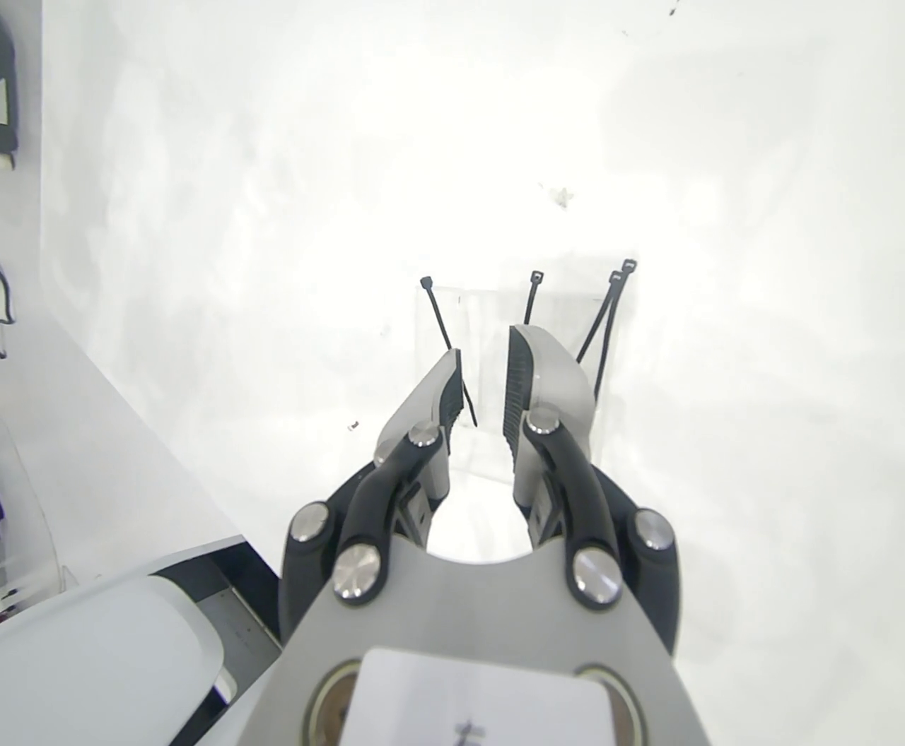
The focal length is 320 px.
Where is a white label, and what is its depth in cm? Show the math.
Pixel: (419, 700)
Endpoints: (353, 696), (607, 696)
Size in the image = 607 - 353 = 254 px
Actual size ≈ 3.6 cm
Distance = focal length * actual size / size in the image = 320 * 3.6 / 254 = 4.5 cm
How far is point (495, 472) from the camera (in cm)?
19.7
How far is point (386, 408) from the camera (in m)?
0.22
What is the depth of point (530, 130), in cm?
15.8
